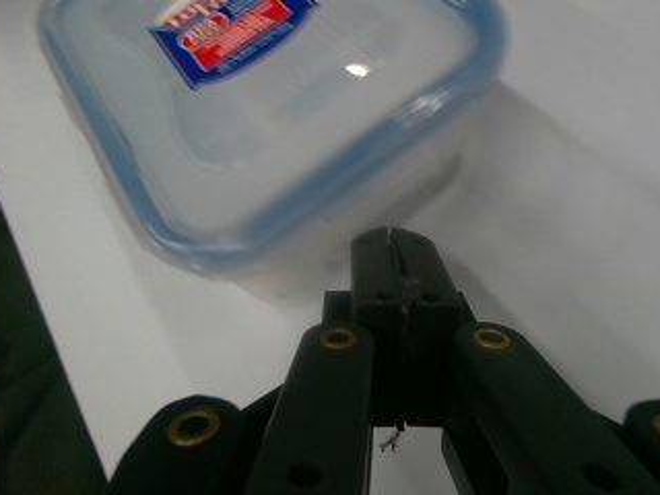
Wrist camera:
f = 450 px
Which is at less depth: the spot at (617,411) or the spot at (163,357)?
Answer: spot at (617,411)
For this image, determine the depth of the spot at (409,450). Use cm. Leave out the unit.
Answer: 10.2
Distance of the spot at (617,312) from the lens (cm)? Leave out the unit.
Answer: 11.0
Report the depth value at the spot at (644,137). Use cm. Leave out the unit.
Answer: 12.6
